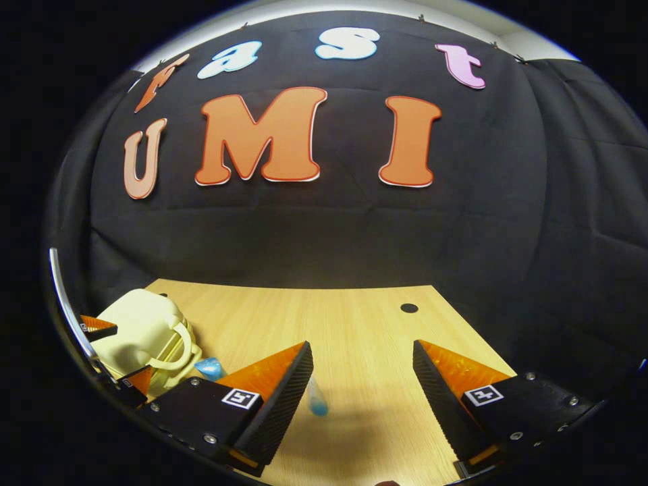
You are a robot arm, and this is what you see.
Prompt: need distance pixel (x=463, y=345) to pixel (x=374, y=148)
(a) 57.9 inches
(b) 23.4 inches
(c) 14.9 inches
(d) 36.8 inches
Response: (b) 23.4 inches

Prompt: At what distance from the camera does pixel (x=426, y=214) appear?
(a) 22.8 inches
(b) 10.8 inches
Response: (a) 22.8 inches

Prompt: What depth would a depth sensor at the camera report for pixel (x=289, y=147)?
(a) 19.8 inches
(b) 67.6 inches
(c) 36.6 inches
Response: (a) 19.8 inches

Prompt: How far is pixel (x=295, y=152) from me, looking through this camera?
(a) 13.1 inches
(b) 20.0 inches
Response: (b) 20.0 inches

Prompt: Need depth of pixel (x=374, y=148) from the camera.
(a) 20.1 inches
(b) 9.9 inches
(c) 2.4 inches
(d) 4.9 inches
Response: (a) 20.1 inches

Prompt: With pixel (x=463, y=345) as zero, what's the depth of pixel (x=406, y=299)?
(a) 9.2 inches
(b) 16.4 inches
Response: (a) 9.2 inches

